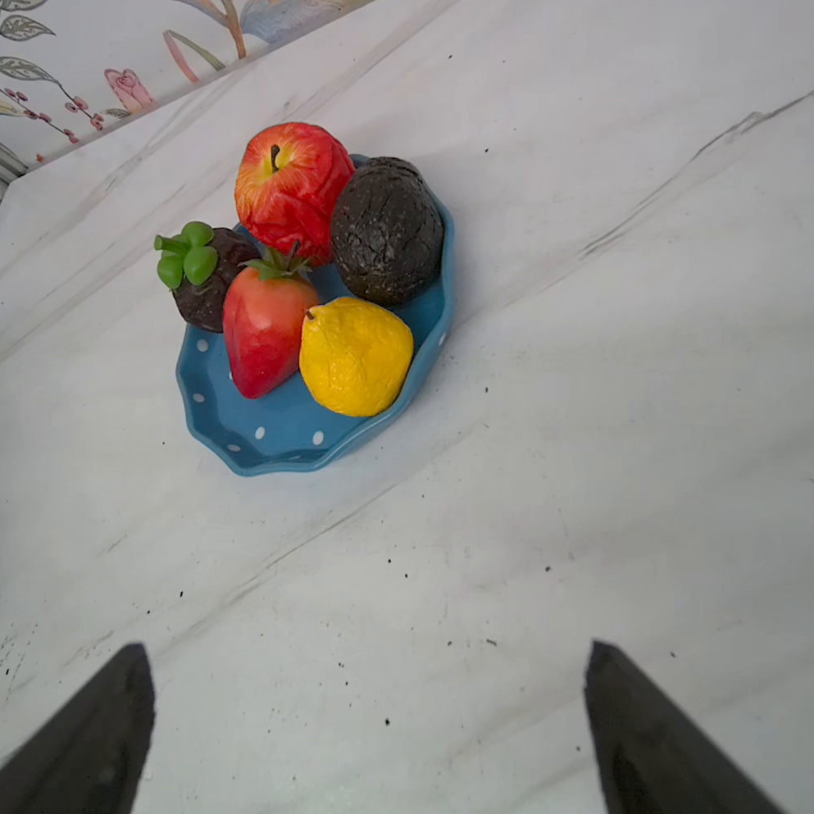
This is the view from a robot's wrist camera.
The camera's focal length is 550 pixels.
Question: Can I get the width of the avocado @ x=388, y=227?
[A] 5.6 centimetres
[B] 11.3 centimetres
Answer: A

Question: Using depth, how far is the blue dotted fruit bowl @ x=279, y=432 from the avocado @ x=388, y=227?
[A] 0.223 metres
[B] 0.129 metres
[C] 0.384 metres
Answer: B

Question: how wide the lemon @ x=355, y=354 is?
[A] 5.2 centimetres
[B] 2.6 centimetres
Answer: A

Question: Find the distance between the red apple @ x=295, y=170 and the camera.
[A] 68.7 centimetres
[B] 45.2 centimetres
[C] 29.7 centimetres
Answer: C

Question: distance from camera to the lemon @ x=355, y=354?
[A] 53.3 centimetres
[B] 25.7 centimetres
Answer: B

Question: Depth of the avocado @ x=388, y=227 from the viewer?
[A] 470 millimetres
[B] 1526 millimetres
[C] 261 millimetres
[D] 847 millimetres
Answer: C

